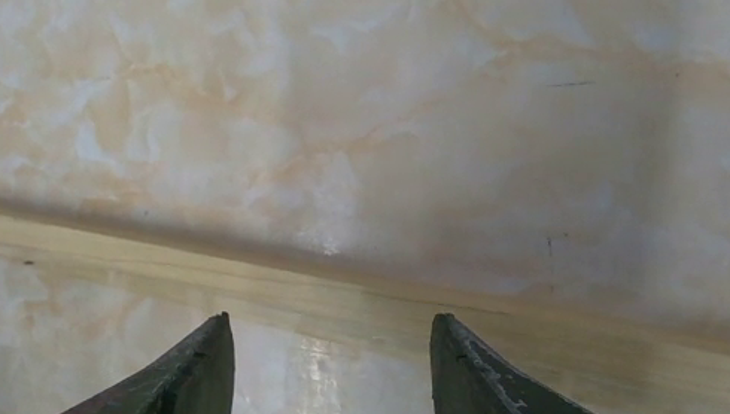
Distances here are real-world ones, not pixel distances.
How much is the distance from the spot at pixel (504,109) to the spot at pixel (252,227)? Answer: 0.086 m
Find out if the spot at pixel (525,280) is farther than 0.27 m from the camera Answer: No
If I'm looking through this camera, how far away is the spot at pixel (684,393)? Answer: 0.146 m
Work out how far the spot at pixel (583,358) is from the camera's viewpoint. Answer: 0.154 m
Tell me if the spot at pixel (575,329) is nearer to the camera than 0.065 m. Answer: No
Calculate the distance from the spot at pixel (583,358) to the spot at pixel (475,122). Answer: 0.064 m
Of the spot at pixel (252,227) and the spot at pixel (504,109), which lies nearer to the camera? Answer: The spot at pixel (504,109)
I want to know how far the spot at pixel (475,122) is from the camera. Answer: 0.169 m
